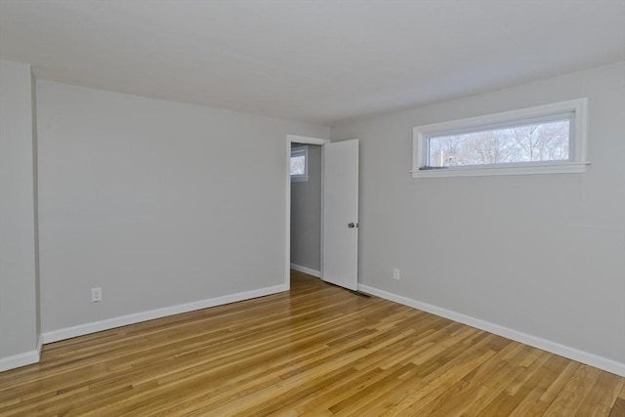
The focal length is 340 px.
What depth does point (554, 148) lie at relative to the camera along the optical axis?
2914 mm

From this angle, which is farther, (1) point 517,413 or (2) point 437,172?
(2) point 437,172

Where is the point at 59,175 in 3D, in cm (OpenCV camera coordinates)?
(-228, -30, 304)

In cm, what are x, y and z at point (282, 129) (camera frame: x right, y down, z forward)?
(-40, -106, 452)

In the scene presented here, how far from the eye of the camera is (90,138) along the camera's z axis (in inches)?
125

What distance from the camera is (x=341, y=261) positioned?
4789 millimetres

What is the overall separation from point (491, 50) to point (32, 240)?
3.71 m

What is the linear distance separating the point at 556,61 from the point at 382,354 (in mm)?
2626

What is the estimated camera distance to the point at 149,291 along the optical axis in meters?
3.56

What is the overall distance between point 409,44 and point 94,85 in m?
2.78

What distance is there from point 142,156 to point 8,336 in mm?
1841

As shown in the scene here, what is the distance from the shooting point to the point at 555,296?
113 inches

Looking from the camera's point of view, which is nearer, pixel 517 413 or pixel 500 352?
pixel 517 413

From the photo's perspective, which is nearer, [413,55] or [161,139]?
[413,55]

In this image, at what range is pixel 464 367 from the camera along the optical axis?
8.59ft

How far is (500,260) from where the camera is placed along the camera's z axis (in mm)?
3213

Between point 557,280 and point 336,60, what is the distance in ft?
8.46

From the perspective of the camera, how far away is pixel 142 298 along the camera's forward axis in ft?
11.5

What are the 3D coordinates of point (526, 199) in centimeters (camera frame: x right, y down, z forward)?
(192, -8, 303)

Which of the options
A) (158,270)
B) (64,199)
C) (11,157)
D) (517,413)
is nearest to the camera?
(517,413)

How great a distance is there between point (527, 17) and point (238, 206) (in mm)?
3296

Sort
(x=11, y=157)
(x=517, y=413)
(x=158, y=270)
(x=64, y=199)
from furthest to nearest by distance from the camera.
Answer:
(x=158, y=270) > (x=64, y=199) > (x=11, y=157) > (x=517, y=413)

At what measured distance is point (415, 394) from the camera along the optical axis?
228 cm
